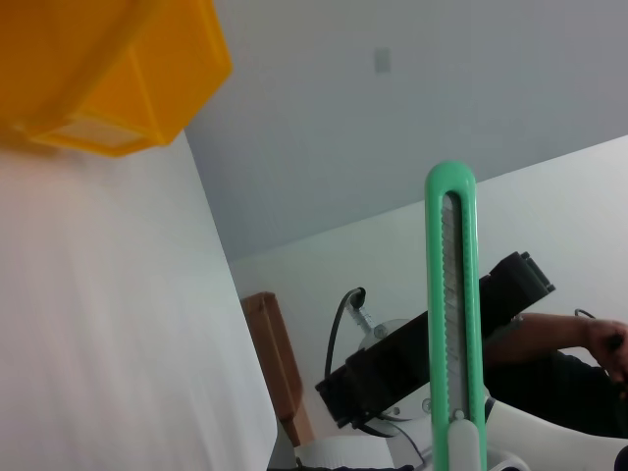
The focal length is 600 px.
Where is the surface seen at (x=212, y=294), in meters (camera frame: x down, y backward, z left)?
(0.060, -0.633, 0.100)

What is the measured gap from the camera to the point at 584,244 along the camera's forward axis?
248.4cm

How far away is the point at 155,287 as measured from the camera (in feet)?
1.59

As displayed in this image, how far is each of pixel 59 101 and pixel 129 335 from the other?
0.18 meters

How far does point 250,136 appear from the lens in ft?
2.68

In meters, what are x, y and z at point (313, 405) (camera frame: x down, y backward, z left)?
(0.796, -2.847, -0.031)

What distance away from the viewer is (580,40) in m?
0.78

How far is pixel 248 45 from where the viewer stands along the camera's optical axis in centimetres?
77.9

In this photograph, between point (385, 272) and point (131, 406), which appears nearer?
point (131, 406)

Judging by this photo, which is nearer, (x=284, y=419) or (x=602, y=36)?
(x=602, y=36)

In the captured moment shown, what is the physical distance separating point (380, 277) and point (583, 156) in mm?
953

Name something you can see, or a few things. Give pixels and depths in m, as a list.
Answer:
- pale grey wall [412, 107]: 0.804 m
- brown wooden cabinet [279, 363]: 2.470 m

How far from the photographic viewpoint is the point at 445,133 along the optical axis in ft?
2.68

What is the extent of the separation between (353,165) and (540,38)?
28.7 cm

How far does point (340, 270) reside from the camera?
104.87 inches

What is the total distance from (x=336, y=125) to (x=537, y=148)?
0.28 meters

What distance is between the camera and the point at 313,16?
769 millimetres

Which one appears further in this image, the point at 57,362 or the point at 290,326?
the point at 290,326
